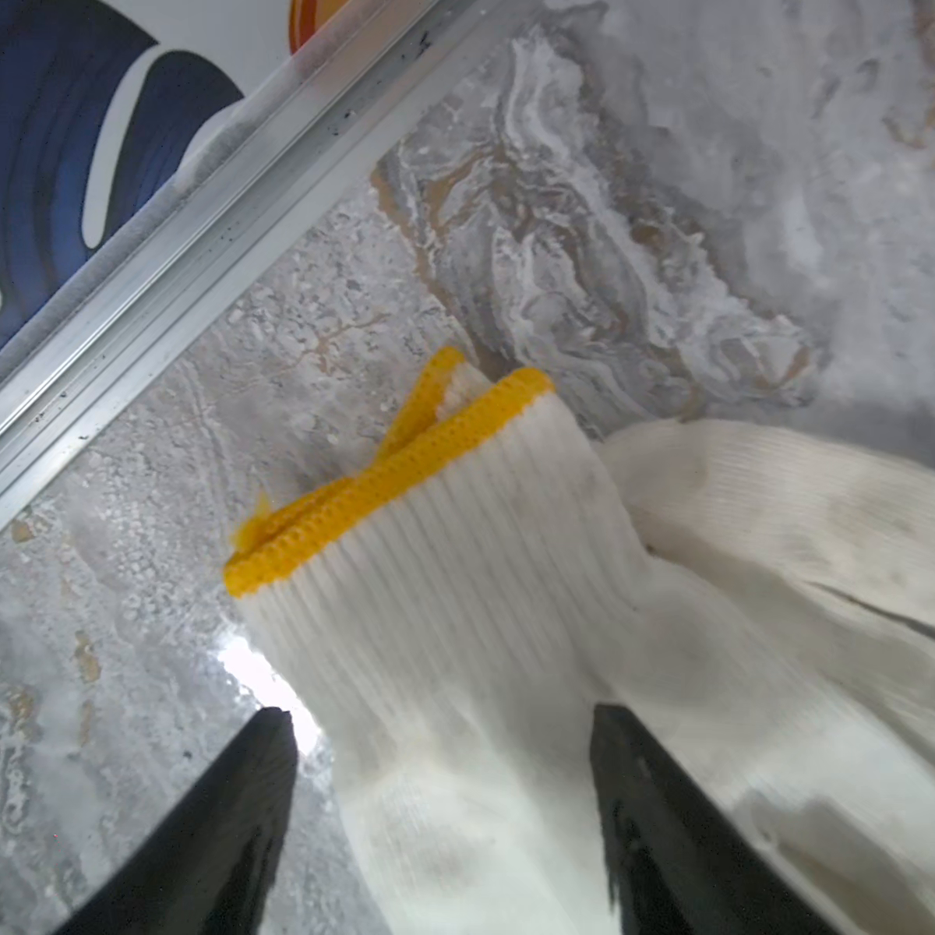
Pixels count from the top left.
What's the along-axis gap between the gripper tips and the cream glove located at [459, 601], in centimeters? 1.9
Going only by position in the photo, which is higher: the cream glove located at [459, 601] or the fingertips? the cream glove located at [459, 601]
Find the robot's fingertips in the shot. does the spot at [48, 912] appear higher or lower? lower
